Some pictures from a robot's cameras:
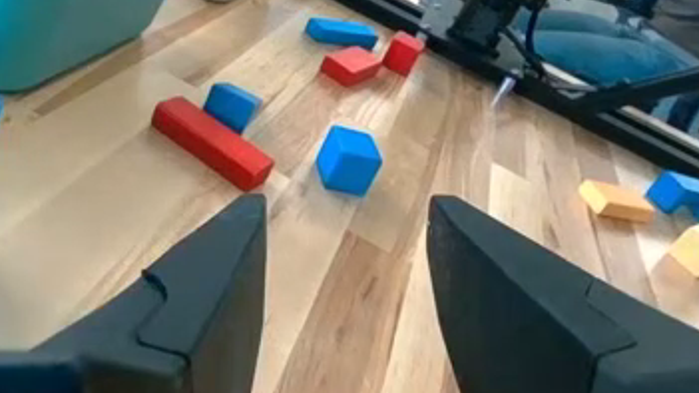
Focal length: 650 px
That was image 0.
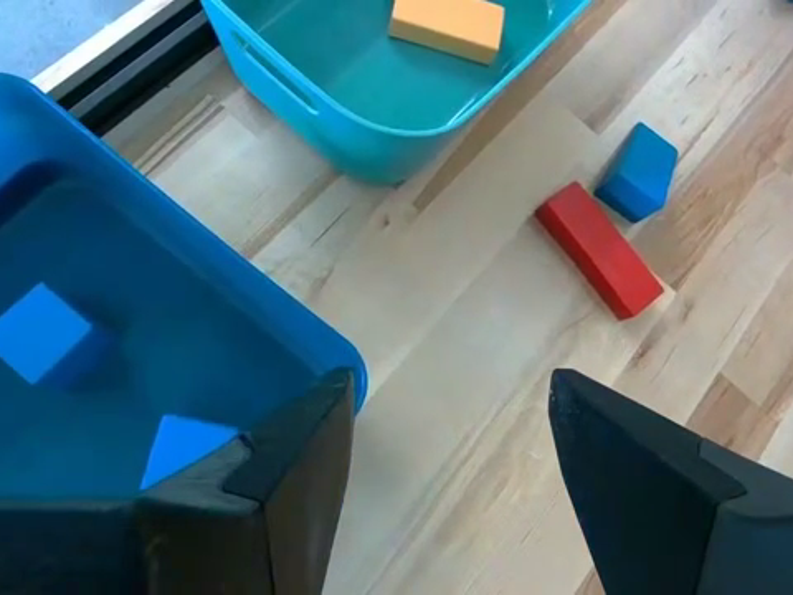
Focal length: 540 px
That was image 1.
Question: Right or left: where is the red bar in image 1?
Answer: Right.

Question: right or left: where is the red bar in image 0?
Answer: Left.

